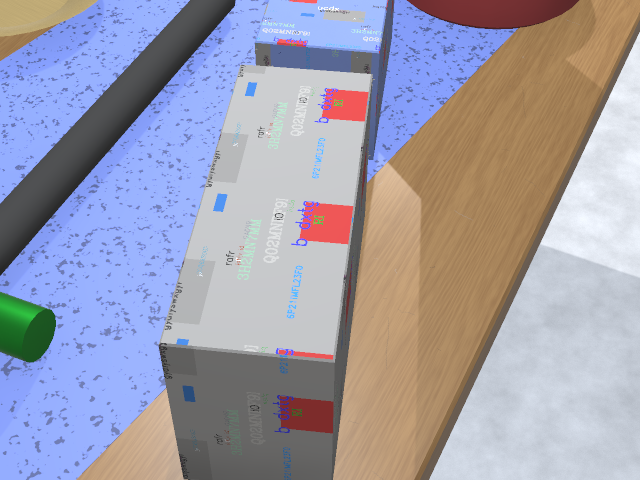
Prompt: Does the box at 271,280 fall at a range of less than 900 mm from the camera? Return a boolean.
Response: True

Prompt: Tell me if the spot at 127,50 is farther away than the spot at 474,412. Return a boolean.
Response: False

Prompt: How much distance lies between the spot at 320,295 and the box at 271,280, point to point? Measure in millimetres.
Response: 20

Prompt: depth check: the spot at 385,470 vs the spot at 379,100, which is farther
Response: spot at 379,100

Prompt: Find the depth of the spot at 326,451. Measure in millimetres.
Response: 391

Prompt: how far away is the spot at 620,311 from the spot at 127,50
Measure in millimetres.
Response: 854

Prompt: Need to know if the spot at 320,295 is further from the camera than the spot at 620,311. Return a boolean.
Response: False

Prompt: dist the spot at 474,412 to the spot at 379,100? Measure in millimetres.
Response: 684

